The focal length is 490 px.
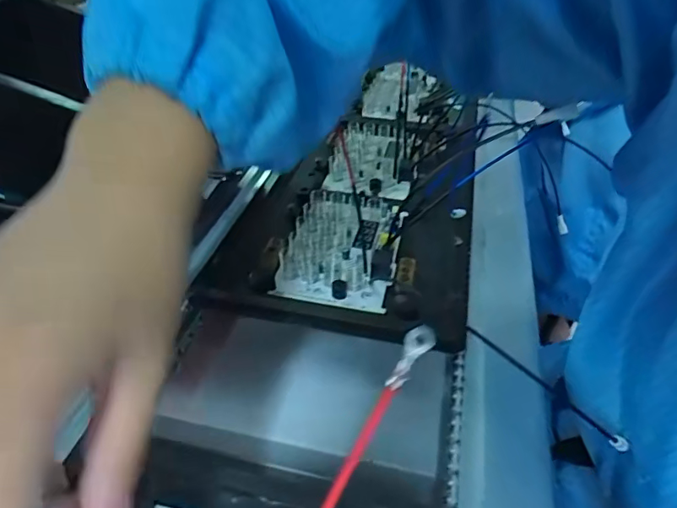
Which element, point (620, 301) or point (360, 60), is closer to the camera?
point (360, 60)

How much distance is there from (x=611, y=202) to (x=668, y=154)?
0.630m

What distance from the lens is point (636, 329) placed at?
264mm

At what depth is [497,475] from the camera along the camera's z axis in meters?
0.257

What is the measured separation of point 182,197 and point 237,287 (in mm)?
191

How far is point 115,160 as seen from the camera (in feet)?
0.565

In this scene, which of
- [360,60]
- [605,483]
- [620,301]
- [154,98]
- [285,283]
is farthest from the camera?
[285,283]

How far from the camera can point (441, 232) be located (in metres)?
0.427

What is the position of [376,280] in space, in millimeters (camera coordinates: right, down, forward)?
(29, 21, 384)

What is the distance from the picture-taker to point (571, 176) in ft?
2.392

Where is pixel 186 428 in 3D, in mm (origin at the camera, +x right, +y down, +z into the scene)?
(-127, 145, 410)

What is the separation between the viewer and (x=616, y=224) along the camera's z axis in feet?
2.481

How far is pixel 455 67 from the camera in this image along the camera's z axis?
0.292 meters

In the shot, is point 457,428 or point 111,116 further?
point 457,428

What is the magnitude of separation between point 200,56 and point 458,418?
0.241 metres

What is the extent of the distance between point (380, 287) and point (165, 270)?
22.3 centimetres

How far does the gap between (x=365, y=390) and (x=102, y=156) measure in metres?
0.303

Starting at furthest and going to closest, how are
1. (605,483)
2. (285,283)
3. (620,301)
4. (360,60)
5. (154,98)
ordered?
1. (285,283)
2. (605,483)
3. (620,301)
4. (360,60)
5. (154,98)

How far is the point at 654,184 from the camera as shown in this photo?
0.204 m

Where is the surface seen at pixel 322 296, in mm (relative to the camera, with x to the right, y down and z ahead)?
(-12, 32, 371)

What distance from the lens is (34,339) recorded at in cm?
12.5

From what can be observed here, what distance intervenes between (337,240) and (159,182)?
0.255 metres

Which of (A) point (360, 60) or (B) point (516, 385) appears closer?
(A) point (360, 60)
